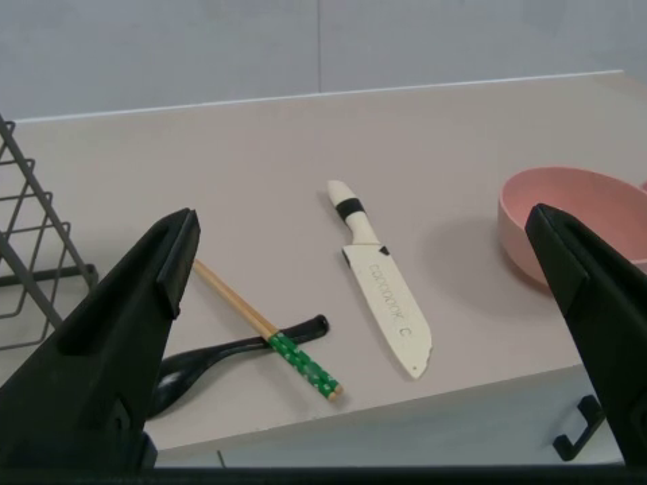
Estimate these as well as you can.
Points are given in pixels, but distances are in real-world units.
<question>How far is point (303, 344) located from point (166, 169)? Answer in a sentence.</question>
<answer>I get 0.356 m.</answer>
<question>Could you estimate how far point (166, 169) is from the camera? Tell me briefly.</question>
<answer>Somewhere near 0.604 m.</answer>
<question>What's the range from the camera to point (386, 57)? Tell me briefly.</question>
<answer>0.789 m.</answer>
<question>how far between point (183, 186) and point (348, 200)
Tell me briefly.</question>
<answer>Looks like 0.216 m.</answer>
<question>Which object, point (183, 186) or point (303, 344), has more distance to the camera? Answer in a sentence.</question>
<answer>It would be point (183, 186).</answer>
